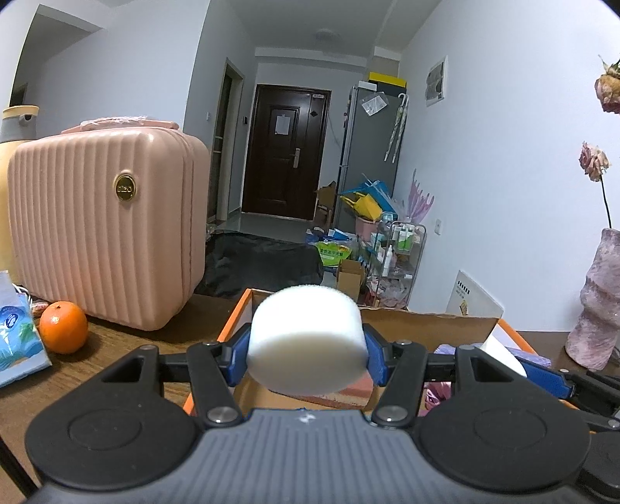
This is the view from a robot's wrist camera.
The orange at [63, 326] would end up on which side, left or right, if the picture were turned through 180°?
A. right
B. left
A
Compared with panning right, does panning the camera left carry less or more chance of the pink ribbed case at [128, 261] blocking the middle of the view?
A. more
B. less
A
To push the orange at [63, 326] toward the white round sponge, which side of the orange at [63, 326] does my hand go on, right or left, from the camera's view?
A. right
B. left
B
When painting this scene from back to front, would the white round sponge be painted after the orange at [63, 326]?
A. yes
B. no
A
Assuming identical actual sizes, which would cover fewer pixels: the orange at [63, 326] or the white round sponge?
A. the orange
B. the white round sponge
A
